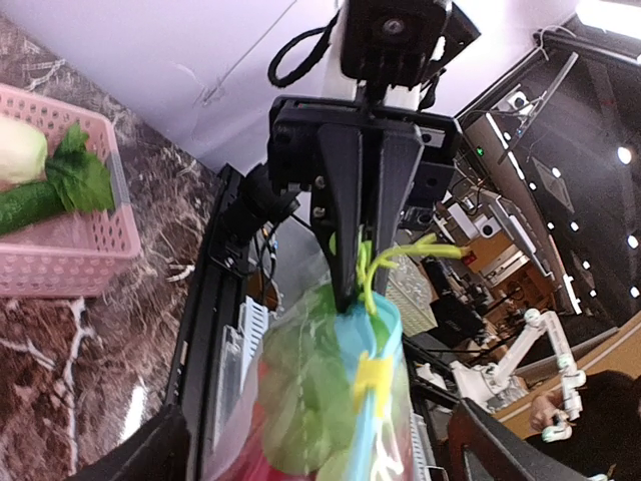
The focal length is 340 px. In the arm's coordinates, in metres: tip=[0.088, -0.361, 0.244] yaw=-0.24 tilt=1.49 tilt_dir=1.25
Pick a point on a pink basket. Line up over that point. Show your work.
Pink basket: at (76, 232)
Where the gripper would land: (320, 424)
Error right in the picture ≈ -0.147 m
Error up in the picture ≈ 0.227 m
Picture right, in the arm's axes = (cos(yaw), sin(yaw)) = (cos(-0.24), sin(-0.24)) = (0.971, -0.238)
Picture up, in the arm's axes = (-sin(yaw), cos(yaw)) = (0.238, 0.971)
Move = error right × picture right + error up × picture up = -0.147 × (0.971, -0.238) + 0.227 × (0.238, 0.971) = (-0.089, 0.255) m
Target = tip + move = (0.088, -0.361) + (-0.089, 0.255) = (-0.001, -0.106) m
Distance to move = √((-0.089)² + 0.255²) = 0.270 m
Lined up before moving (within 0.02 m)? 0.270 ≥ 0.02, so no
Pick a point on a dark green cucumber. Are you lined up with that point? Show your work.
Dark green cucumber: at (27, 204)
Where the gripper would land: (320, 424)
Error right in the picture ≈ -0.195 m
Error up in the picture ≈ 0.179 m
Picture right, in the arm's axes = (cos(yaw), sin(yaw)) = (cos(-0.24), sin(-0.24)) = (0.971, -0.238)
Picture up, in the arm's axes = (-sin(yaw), cos(yaw)) = (0.238, 0.971)
Move = error right × picture right + error up × picture up = -0.195 × (0.971, -0.238) + 0.179 × (0.238, 0.971) = (-0.147, 0.220) m
Target = tip + move = (0.088, -0.361) + (-0.147, 0.220) = (-0.059, -0.141) m
Distance to move = √((-0.147)² + 0.220²) = 0.265 m
Lined up (within 0.02 m)? 0.265 ≥ 0.02, so no
